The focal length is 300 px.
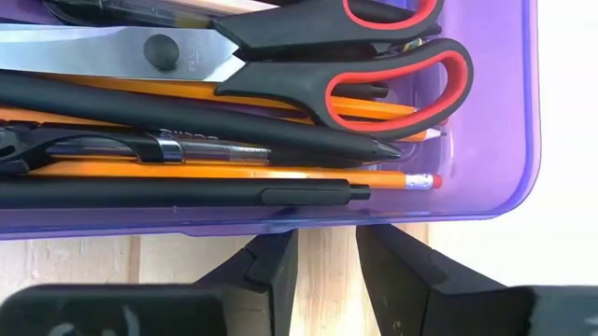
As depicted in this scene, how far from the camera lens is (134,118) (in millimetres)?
68

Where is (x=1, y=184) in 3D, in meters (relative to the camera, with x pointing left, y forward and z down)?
(0.063, 0.064, 0.003)

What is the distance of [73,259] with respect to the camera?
0.325ft

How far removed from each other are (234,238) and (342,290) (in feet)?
0.170

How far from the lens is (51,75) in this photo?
6.8 centimetres

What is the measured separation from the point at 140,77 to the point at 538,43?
0.203 m

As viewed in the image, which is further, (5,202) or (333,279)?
(333,279)

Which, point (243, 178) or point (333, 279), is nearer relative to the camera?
point (243, 178)

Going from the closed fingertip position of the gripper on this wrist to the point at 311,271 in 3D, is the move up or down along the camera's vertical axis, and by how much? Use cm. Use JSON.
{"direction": "down", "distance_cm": 2.3}

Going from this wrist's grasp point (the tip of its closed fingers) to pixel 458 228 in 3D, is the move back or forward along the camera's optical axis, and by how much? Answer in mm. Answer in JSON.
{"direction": "forward", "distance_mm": 38}

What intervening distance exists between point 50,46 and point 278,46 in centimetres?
5.2

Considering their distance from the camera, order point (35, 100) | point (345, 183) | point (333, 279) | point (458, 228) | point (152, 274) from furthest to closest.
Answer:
point (458, 228) > point (333, 279) > point (152, 274) > point (345, 183) > point (35, 100)

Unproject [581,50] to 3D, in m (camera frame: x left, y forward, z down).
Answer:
(-0.170, 0.181, -0.071)

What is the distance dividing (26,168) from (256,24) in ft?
0.202

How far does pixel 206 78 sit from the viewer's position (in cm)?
7.8

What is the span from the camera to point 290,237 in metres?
0.082

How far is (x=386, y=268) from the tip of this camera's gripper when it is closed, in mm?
34

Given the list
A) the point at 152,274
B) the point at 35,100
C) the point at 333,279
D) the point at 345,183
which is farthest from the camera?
the point at 333,279

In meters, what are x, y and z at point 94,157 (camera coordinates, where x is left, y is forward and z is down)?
(0.048, 0.071, -0.003)

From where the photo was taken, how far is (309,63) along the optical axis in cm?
8.0

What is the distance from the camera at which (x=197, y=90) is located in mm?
78

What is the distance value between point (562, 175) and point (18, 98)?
0.777ft

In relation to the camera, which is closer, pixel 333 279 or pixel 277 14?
pixel 277 14

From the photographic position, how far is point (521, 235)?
0.529ft

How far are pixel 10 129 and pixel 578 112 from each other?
0.256m

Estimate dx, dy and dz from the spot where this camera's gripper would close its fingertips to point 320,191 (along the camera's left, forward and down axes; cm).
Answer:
(0.5, -2.6, -1.2)

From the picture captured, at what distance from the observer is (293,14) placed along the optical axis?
0.077 m
